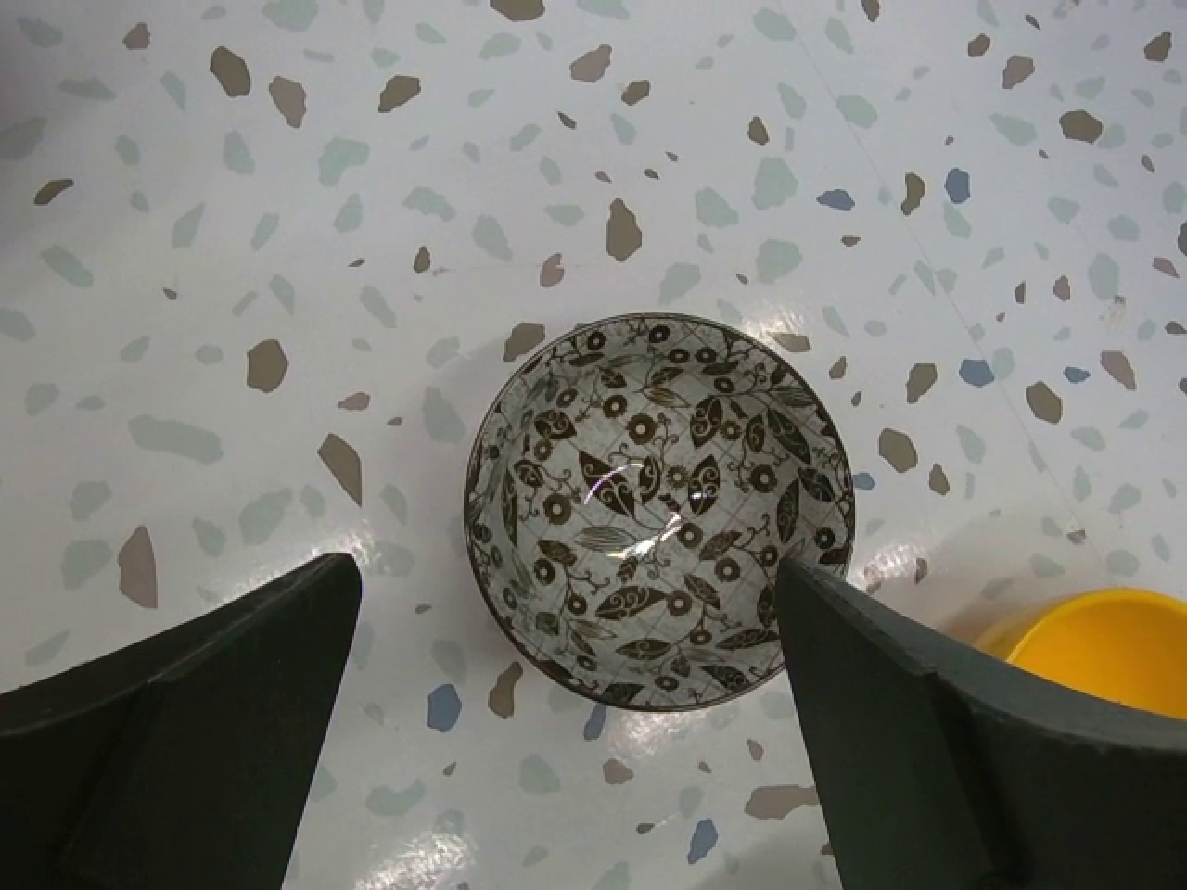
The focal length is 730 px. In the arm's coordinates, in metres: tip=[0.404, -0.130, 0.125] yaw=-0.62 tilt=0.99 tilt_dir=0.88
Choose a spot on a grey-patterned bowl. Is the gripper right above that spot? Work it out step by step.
Grey-patterned bowl: at (657, 510)
Where the gripper would land: (544, 566)
Error right in the picture ≈ 0.041 m
Error up in the picture ≈ 0.020 m
Picture right, in the arm's axes = (cos(yaw), sin(yaw)) = (cos(-0.62), sin(-0.62)) = (0.814, -0.581)
Picture up, in the arm's axes = (-sin(yaw), cos(yaw)) = (0.581, 0.814)
Move = error right × picture right + error up × picture up = 0.041 × (0.814, -0.581) + 0.020 × (0.581, 0.814) = (0.045, -0.008) m
Goal = tip + move = (0.404, -0.130) + (0.045, -0.008) = (0.449, -0.138) m
Length of the move = √(0.045² + (-0.008)²) = 0.046 m
Lined up (within 0.02 m)? 0.046 ≥ 0.02, so no
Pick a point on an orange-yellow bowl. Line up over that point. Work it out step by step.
Orange-yellow bowl: at (1093, 649)
Where the gripper would land: (544, 566)
Error right in the picture ≈ 0.194 m
Error up in the picture ≈ -0.030 m
Picture right, in the arm's axes = (cos(yaw), sin(yaw)) = (cos(-0.62), sin(-0.62)) = (0.814, -0.581)
Picture up, in the arm's axes = (-sin(yaw), cos(yaw)) = (0.581, 0.814)
Move = error right × picture right + error up × picture up = 0.194 × (0.814, -0.581) + (-0.030) × (0.581, 0.814) = (0.140, -0.137) m
Goal = tip + move = (0.404, -0.130) + (0.140, -0.137) = (0.544, -0.267) m
Length of the move = √(0.140² + (-0.137)²) = 0.196 m
Lined up to begin with (within 0.02 m)? 0.196 ≥ 0.02, so no
